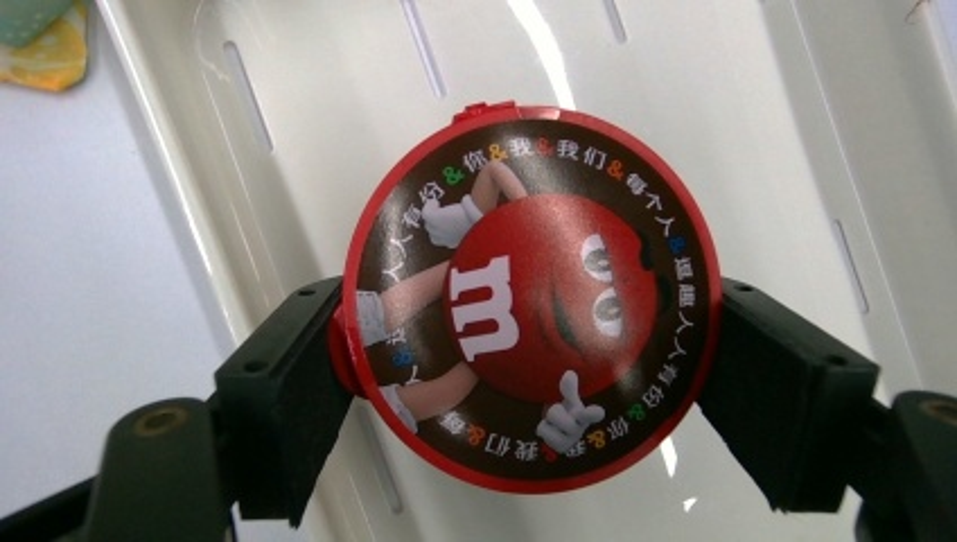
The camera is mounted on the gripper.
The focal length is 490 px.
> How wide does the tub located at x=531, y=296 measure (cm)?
Best guess: 6.3 centimetres.
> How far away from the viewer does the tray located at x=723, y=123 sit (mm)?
Estimated at 169 millimetres.
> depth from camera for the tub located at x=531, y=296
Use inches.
It's 3.2 inches away.
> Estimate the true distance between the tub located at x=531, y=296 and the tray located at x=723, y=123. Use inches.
Around 5.1 inches.
